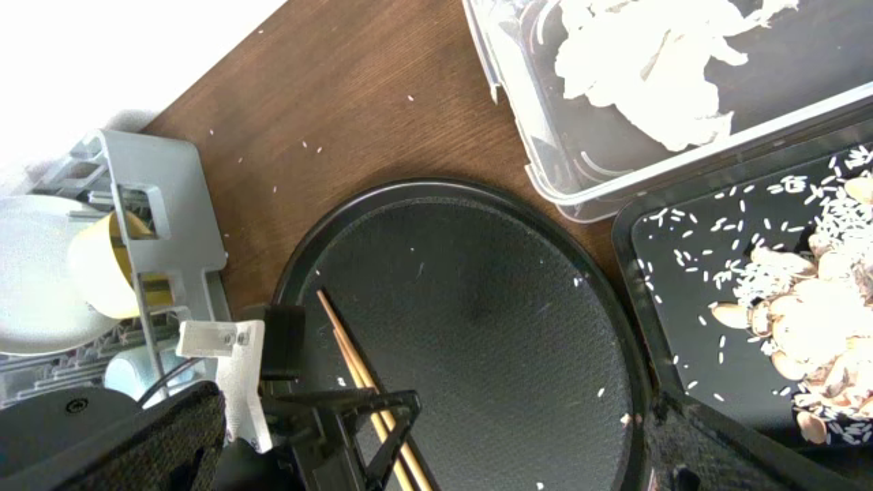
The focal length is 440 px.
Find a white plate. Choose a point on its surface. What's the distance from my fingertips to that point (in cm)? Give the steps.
Where the fingertips would meet: pixel (431, 407), depth ≈ 9.5 cm
White plate: pixel (49, 322), depth ≈ 48.4 cm
Ahead = object depth − fingertip depth = 48.4 − 9.5 = 38.9 cm
Right of the fingertips ≈ -42.3 cm
Down from the fingertips ≈ 5.2 cm
Total distance = √(ahead² + right² + down²) = √(38.9² + (-42.3)² + 5.2²) = 57.7 cm
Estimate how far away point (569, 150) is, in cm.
32.5
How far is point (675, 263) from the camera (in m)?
0.296
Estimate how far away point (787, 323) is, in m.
0.265
